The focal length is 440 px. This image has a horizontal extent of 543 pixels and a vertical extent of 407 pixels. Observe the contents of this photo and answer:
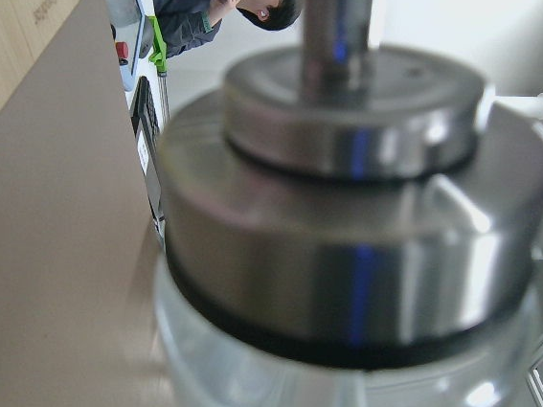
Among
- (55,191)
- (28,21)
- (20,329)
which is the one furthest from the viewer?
(55,191)

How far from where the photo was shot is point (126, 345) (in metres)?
0.638

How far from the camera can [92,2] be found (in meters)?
0.478

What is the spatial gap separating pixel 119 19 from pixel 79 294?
55.1 centimetres

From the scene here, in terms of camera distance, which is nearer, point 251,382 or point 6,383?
point 251,382

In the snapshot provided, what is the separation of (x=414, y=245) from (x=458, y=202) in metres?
0.077

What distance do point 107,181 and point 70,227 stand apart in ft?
0.386

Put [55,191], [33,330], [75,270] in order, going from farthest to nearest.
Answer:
[75,270], [55,191], [33,330]

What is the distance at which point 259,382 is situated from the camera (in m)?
0.261

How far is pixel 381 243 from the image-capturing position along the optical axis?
251 millimetres

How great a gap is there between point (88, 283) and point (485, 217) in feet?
1.306

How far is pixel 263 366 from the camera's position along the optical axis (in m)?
0.260

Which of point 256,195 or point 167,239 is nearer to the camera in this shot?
point 256,195

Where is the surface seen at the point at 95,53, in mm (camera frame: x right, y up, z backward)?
(-195, 167, -490)

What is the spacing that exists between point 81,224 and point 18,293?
0.132 metres

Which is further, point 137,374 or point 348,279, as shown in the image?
point 137,374

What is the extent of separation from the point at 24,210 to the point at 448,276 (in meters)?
0.314

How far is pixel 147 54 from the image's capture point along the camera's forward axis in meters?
1.042

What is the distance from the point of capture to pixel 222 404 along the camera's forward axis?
0.273 metres

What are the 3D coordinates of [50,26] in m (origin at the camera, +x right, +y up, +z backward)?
(-0.174, 0.139, -0.347)

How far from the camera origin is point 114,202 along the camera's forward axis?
56.6 centimetres

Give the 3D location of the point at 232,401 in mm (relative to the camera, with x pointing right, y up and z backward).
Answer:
(-24, -121, -270)

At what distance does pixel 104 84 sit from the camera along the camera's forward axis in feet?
1.719
